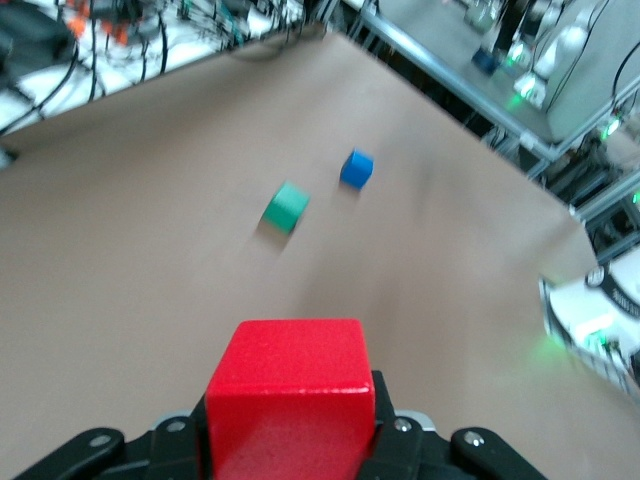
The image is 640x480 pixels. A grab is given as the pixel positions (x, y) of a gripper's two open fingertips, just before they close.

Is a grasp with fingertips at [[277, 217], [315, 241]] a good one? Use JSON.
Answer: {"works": false, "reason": "finger_hits_object"}

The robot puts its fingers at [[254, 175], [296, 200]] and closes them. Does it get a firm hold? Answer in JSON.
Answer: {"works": false, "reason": "slips"}

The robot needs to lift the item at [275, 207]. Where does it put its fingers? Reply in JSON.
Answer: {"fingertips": [[266, 198], [303, 223]]}

